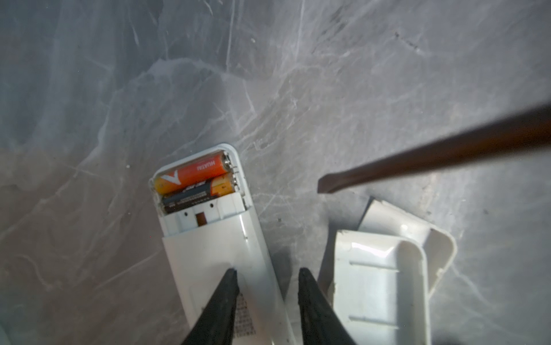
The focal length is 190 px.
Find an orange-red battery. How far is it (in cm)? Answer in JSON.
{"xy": [211, 166], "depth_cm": 10.1}
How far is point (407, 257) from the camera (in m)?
0.093
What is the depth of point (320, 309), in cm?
7.3
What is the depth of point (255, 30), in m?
0.106
